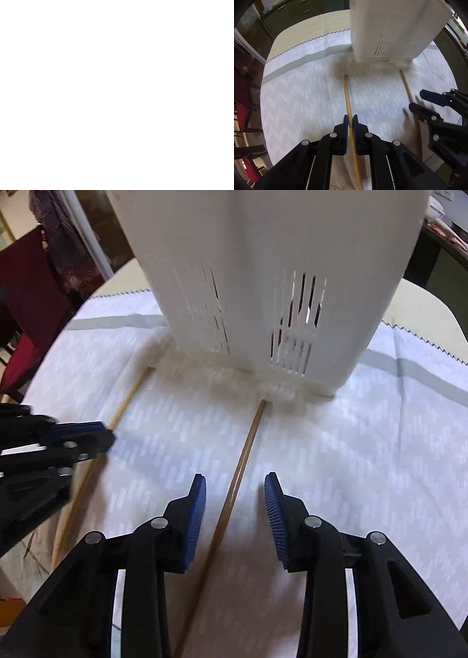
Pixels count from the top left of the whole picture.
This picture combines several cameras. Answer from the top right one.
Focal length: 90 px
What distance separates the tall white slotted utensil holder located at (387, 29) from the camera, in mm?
Roughly 76 millimeters.

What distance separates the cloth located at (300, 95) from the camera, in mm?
Roughly 137 millimeters.

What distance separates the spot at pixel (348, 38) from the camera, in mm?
Roughly 167 millimeters.

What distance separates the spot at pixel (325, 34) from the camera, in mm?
Roughly 173 millimeters.

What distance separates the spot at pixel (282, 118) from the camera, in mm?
Roughly 127 millimeters.

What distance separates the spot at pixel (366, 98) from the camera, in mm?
Roughly 135 millimeters.

